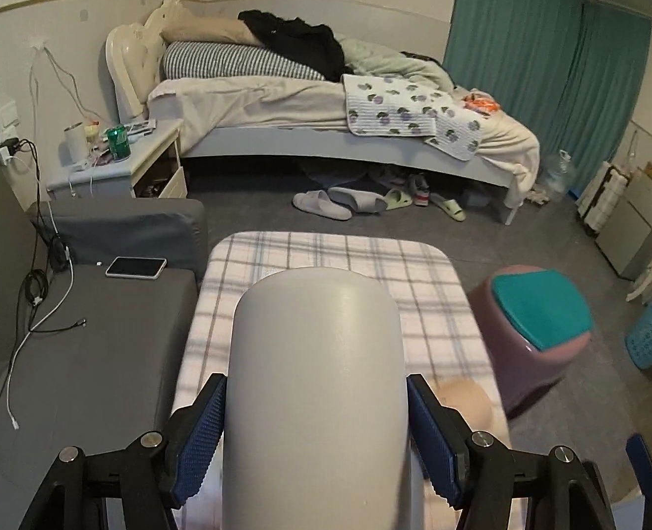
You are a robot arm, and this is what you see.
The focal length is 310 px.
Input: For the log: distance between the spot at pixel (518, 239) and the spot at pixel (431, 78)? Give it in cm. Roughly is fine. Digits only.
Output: 104
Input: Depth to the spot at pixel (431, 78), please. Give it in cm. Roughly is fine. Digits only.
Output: 136
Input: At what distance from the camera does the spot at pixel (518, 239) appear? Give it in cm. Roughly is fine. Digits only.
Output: 156
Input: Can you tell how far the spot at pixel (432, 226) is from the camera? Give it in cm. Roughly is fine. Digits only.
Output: 148
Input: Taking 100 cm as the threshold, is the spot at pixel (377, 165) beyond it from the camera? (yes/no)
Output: yes
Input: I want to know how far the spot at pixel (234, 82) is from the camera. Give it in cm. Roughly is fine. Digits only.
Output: 113
